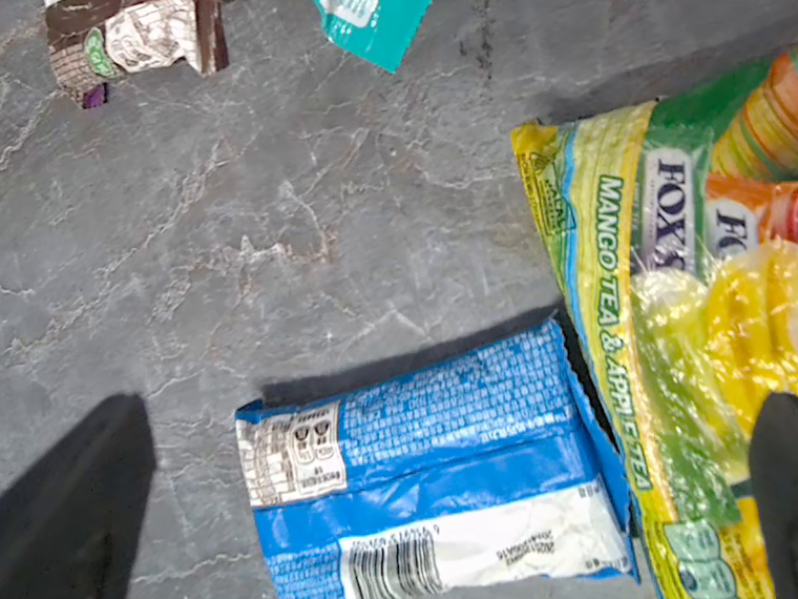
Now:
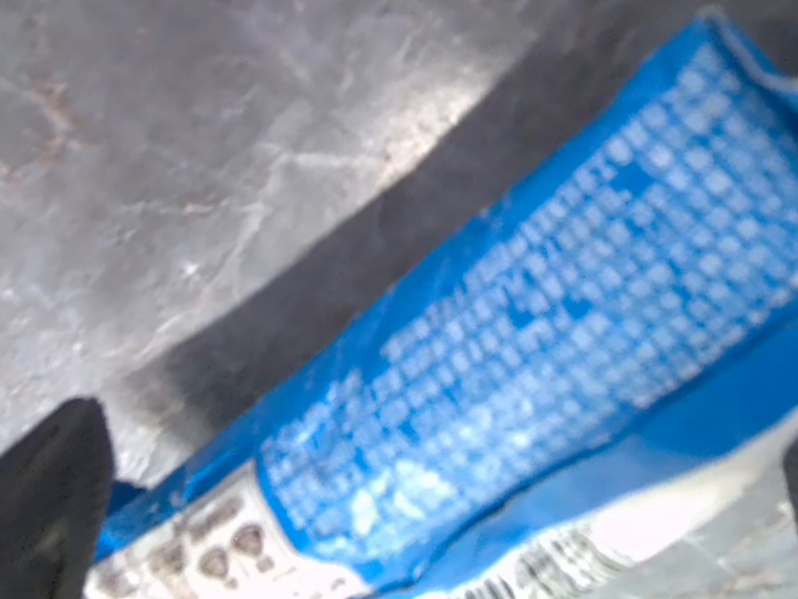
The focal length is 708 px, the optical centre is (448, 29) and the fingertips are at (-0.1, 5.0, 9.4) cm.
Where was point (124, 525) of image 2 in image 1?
[264, 412]
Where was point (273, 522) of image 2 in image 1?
[335, 423]
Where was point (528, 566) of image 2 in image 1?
[397, 550]
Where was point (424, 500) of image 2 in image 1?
[398, 438]
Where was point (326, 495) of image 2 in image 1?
[362, 420]
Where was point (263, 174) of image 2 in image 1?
[381, 313]
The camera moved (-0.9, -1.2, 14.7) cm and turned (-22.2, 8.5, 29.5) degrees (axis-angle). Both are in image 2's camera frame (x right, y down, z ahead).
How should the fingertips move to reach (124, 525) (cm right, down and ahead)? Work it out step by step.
Same point in image 1: (264, 412)
Lens distortion: small
Without the rotation = (264, 412) rotated by (22.2, -8.5, -29.5) degrees = (313, 181)
Shift in y = 181 - 525 = -344 px
Pixels from centre = 181 - 29 = 152 px
Depth = (focal length × move down - pixels from centre × move ahead) / shift = (708 × (-1.2) - 152 × 14.7) / (-344) = (-849.6 - 2234.4) / (-344) = -3084 / (-344) = 9.0 cm
Right of the camera ≈ -4.1 cm
Down from the camera ≈ 5.9 cm
From the fingertips = (right, down, depth) - fingertips = (-4.1, 5.9, 9.0) - (-0.1, 5.0, 9.4) = (-4.0, 0.9, -0.4) cm
Is that point where the fingertips would close? maybe
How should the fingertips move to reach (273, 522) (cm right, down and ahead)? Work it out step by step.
Same point in image 1: (335, 423)
Lens distortion: small
Without the rotation = (335, 423) rotated by (22.2, -8.5, -29.5) degrees = (372, 156)
Shift in y = 156 - 522 = -366 px
Pixels from centre = 156 - 29 = 127 px
Depth = (focal length × move down - pixels from centre × move ahead) / shift = (708 × (-1.2) - 127 × 14.7) / (-366) = (-849.6 - 1866.9) / (-366) = -2716.5 / (-366) = 7.4 cm
Right of the camera ≈ -1.8 cm
Down from the camera ≈ 4.9 cm
From the fingertips = (right, down, depth) - fingertips = (-1.8, 4.9, 7.4) - (-0.1, 5.0, 9.4) = (-1.7, -0.1, -2.0) cm
Is that point where the fingertips would close? maybe
